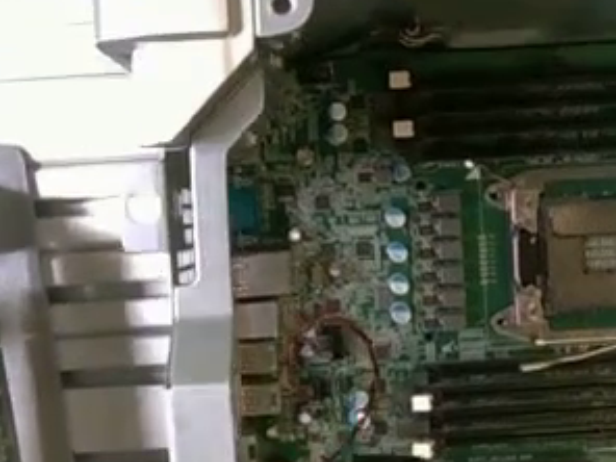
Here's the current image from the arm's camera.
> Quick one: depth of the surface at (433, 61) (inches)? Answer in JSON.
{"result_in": 14.2}
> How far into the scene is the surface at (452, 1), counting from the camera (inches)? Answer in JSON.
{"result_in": 10.0}
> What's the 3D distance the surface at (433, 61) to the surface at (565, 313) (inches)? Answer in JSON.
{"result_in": 4.9}
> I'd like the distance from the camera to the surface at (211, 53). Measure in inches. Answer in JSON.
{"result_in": 8.4}
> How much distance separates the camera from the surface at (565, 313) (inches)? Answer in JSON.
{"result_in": 14.2}
